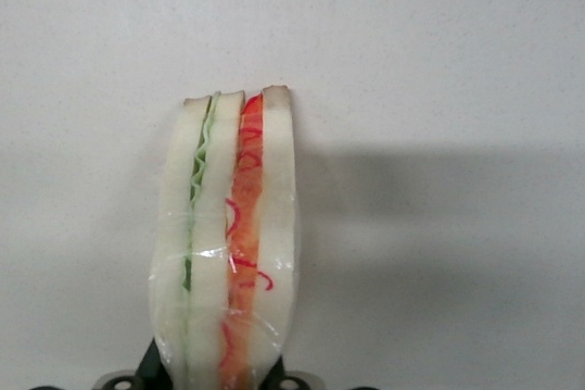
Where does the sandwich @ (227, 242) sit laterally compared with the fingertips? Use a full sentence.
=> Lining my fingers up with the sandwich @ (227, 242) takes a sideways move of 0.5 cm to the right.
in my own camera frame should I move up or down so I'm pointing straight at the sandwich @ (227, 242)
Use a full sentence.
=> For the fingers to point right at the sandwich @ (227, 242), the wrist-cam view says move up.
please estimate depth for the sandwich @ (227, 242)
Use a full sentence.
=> Looking through the camera, the sandwich @ (227, 242) is about 13.3 cm away.
